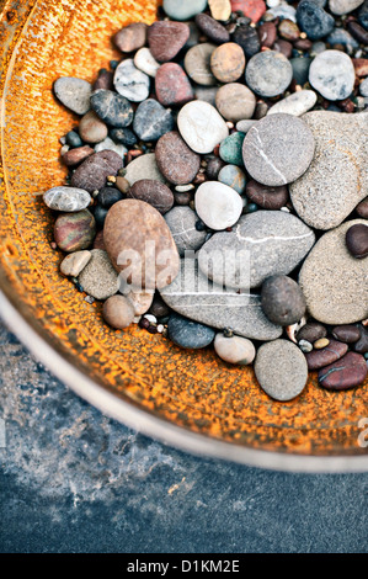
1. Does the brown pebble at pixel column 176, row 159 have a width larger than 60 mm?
no
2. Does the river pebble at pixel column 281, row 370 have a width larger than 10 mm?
yes
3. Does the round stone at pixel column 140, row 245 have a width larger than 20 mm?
yes
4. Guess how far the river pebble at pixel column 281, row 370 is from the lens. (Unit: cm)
43.4 cm
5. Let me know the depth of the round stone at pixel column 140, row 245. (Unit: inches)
17.0 in
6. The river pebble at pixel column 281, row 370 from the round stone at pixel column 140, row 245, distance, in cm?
11.7 cm
